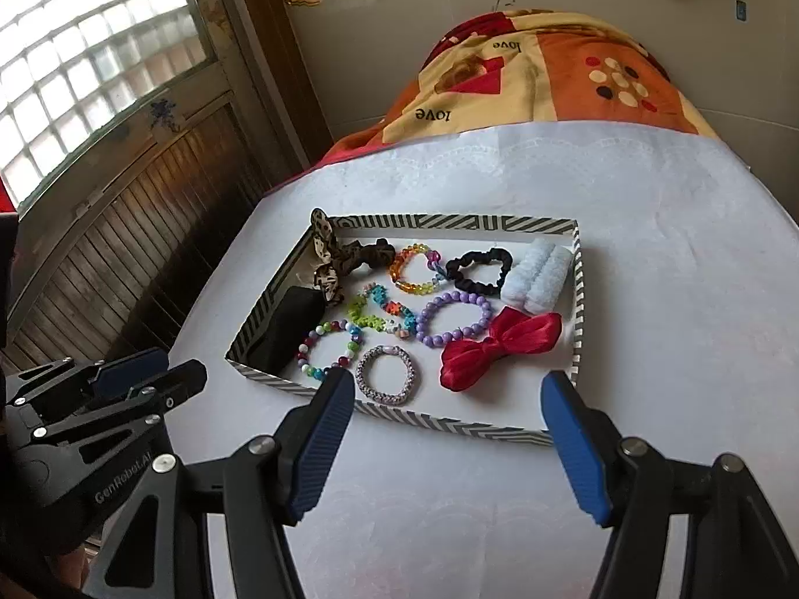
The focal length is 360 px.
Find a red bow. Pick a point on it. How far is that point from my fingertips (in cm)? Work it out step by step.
Where the fingertips would meet: pixel (447, 379), depth ~ 12.9 cm
Red bow: pixel (517, 332), depth ~ 28.9 cm
Forward = object depth - fingertip depth = 28.9 - 12.9 = 16.0 cm
Right of the fingertips ~ 5.9 cm
Down from the fingertips ~ 0.5 cm
Straight-line distance = sqrt(forward**2 + right**2 + down**2) = sqrt(16.0**2 + 5.9**2 + 0.5**2) = 17.1 cm
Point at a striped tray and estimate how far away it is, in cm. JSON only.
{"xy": [446, 227], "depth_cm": 40.9}
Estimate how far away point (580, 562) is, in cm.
17.5
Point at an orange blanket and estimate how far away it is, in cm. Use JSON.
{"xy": [507, 67], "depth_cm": 51.2}
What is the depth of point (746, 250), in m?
0.31
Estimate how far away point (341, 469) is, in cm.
25.6
